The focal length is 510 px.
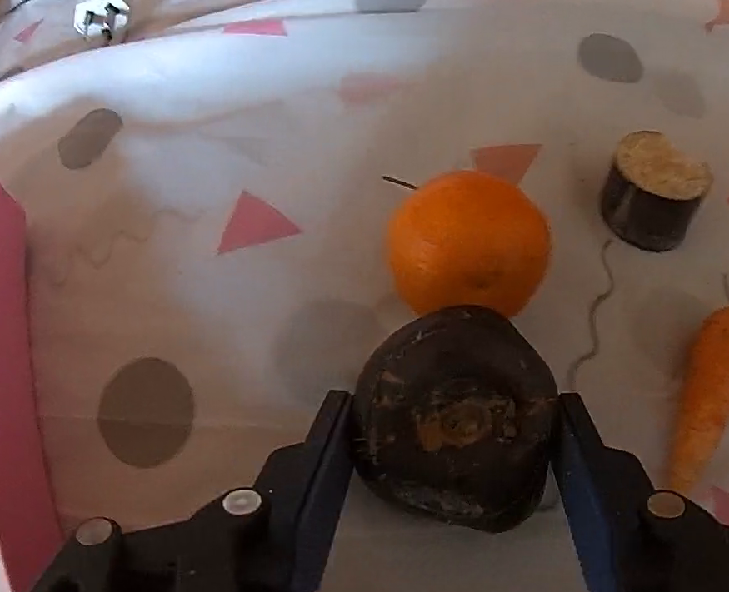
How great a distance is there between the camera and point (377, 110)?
0.575 feet

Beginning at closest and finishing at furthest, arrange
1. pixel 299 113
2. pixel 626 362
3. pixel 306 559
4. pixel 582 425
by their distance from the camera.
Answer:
pixel 306 559 < pixel 582 425 < pixel 626 362 < pixel 299 113

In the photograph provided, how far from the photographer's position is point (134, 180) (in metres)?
0.167

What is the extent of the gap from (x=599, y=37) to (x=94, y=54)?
0.728 ft

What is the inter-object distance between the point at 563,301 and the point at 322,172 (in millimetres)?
86

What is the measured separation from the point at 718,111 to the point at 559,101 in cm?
7.8

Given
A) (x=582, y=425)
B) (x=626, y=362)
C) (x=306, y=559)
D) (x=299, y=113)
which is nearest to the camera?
(x=306, y=559)

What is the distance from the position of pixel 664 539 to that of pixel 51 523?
140mm

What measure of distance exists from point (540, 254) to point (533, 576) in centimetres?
7.9

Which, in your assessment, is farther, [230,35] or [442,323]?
[230,35]

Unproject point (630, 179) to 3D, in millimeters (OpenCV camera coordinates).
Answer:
(77, -34, 133)

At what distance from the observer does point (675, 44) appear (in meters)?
0.182

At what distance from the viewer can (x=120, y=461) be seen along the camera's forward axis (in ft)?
0.404

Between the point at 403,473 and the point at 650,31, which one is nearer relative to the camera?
the point at 403,473

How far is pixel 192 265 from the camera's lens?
0.150 meters

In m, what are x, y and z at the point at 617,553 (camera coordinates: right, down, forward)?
(0.036, 0.040, 0.063)

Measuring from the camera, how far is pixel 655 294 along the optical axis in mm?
139

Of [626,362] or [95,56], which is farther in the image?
[95,56]

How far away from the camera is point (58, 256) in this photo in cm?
15.6

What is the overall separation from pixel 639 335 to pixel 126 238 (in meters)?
0.163

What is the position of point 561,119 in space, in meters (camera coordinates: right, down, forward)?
(0.071, -0.065, 0.171)

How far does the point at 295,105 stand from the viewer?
17.8 cm

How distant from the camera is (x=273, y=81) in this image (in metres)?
0.181
